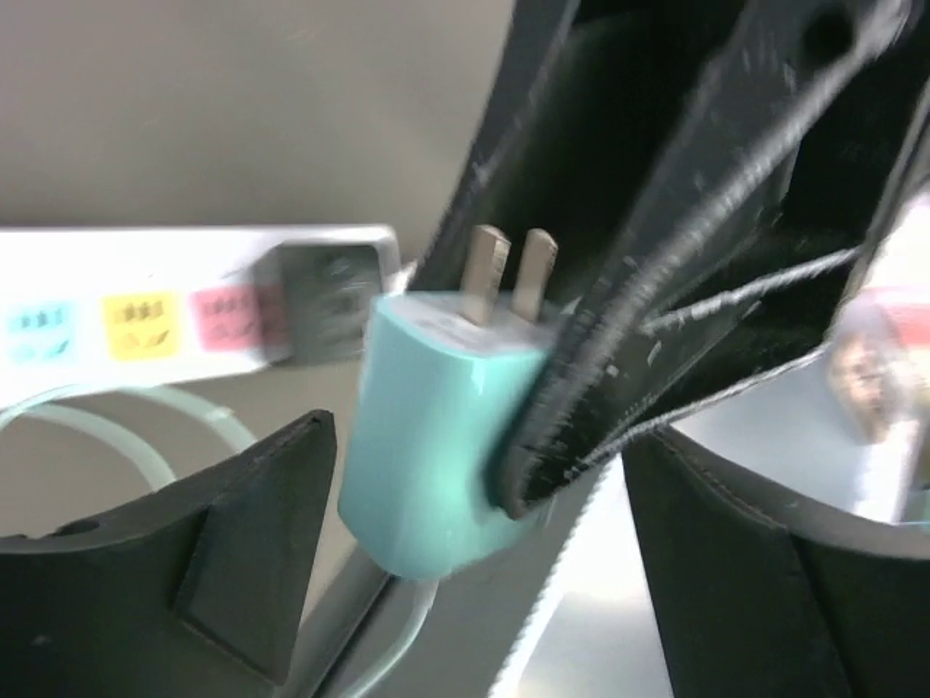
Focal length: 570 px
If the column index for the white power strip at pixel [175, 313] were accidentally copied from the plug at pixel [429, 422], would it be too small or too large, with columns numbered left to right?
1: too small 2: too large
2
If a box is put right beside the plug at pixel [429, 422] on its right-hand side in the picture, is it horizontally closer to the white power strip at pixel [175, 313] than the plug at pixel [429, 422] is?
1: no 2: yes
1
If the image is read out row by row starting from the top, is the plug at pixel [429, 422] reached after the white power strip at pixel [175, 313]?
1: yes 2: no
1
